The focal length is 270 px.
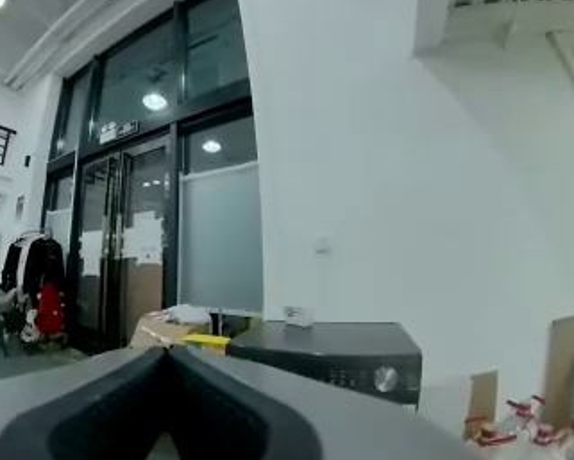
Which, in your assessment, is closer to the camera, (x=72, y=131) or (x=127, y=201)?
(x=127, y=201)

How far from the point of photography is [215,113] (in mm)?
2462

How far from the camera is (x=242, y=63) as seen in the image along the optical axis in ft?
8.39

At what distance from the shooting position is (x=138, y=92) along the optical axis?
2.97 meters

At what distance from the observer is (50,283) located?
7.679ft

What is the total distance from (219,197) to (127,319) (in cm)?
162.9

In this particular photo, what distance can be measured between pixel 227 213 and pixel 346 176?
1047 millimetres

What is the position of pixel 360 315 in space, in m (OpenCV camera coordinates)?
(0.446, 0.496, 1.669)

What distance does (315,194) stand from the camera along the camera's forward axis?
1815mm

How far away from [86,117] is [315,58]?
340.4 centimetres

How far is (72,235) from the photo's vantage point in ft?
8.97

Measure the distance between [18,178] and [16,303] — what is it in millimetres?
2465

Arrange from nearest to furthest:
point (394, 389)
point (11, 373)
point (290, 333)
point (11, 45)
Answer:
point (394, 389)
point (290, 333)
point (11, 373)
point (11, 45)

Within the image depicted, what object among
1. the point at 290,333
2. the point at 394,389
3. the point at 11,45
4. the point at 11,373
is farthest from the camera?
the point at 11,45

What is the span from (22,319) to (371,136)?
4009 millimetres

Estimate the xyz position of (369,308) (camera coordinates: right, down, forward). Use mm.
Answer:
(493, 451, 1662)

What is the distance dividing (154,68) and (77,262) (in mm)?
2827

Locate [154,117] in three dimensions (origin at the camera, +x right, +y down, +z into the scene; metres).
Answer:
(-1.372, -1.262, 2.571)

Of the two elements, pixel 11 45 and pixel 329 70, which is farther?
pixel 11 45

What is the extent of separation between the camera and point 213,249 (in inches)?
91.10

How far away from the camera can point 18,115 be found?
338.4 cm

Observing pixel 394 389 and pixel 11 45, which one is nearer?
pixel 394 389

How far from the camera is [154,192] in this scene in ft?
8.40
